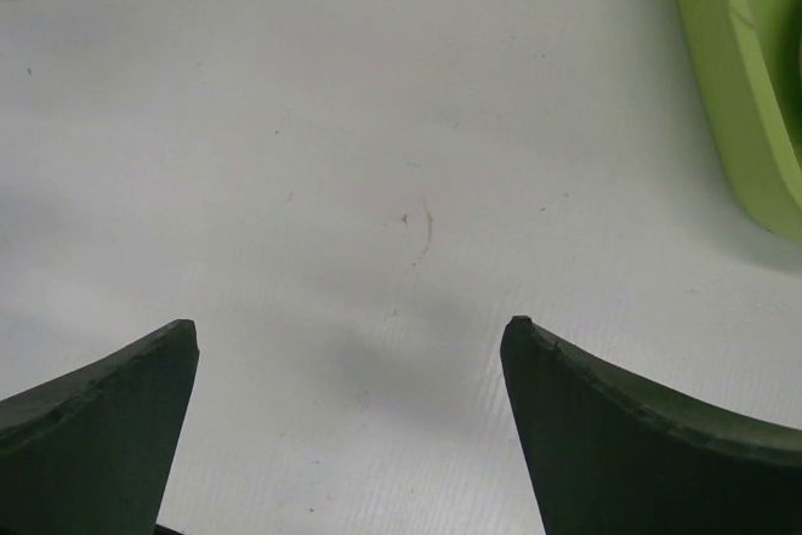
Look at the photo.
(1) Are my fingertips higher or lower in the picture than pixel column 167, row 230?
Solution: lower
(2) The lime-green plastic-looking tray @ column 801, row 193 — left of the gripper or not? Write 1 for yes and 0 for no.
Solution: 0
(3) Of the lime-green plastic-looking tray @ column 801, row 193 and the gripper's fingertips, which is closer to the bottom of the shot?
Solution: the gripper's fingertips
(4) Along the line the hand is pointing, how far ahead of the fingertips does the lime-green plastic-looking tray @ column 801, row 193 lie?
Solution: 93 millimetres
